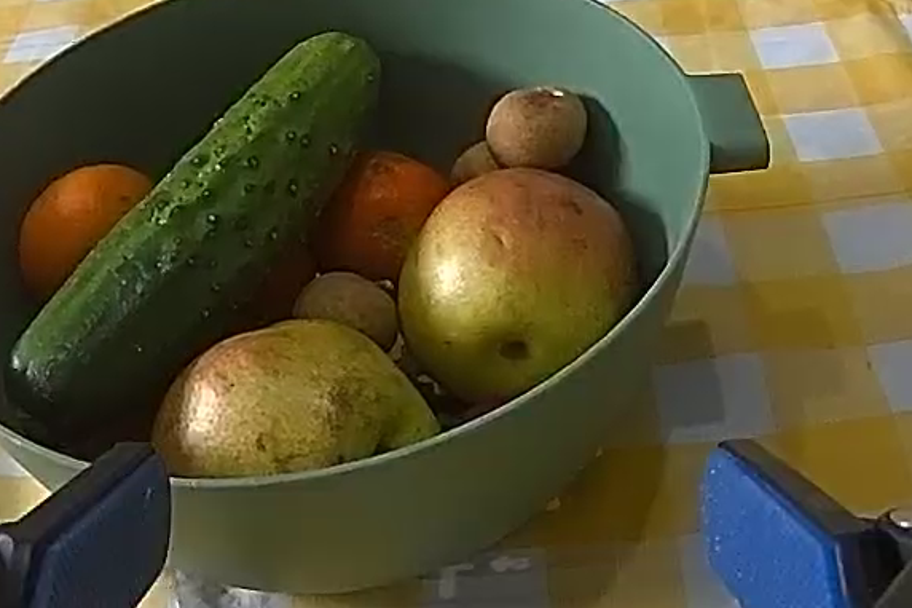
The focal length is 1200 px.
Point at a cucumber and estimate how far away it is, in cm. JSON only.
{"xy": [200, 225], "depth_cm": 28.2}
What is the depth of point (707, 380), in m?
0.320
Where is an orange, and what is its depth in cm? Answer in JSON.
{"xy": [80, 221], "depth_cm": 30.3}
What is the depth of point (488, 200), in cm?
29.5
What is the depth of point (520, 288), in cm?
27.9
